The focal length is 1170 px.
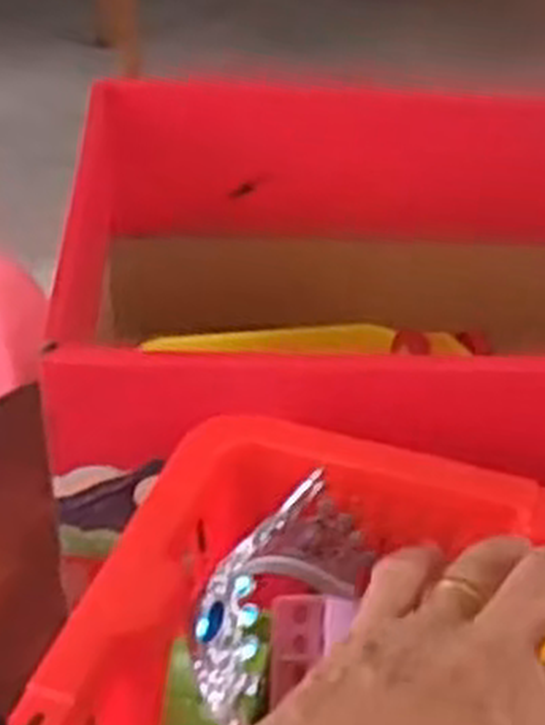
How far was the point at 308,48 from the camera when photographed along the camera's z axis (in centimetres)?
219.2

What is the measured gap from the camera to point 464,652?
31.4 cm

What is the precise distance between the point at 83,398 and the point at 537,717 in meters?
0.267

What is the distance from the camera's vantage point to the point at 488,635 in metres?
0.320

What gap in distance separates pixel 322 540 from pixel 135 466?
0.304 feet

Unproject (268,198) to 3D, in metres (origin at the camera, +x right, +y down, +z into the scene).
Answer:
(-0.002, -0.101, 0.739)

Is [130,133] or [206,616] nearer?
[206,616]

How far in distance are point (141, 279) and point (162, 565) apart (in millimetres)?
385

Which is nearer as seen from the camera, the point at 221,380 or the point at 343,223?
the point at 221,380

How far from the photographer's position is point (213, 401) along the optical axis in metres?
0.521

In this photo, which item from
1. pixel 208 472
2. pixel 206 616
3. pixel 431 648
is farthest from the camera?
pixel 208 472

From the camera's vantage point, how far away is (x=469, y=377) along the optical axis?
0.535m

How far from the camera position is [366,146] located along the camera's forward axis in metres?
0.738

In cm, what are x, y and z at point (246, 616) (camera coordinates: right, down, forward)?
(-0.9, 8.8, 40.4)

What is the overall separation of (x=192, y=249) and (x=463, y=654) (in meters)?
0.514

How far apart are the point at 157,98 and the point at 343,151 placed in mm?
118

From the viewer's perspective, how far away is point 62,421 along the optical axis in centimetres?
50.8

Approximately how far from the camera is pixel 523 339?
83.4cm

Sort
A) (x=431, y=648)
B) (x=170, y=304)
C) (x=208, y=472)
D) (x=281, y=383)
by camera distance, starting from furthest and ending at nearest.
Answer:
(x=170, y=304) → (x=281, y=383) → (x=208, y=472) → (x=431, y=648)

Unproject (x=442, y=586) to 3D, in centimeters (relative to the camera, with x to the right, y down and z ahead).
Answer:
(5.1, 6.8, 34.8)

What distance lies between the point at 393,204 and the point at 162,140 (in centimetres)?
15.1

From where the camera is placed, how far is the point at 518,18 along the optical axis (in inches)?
88.59
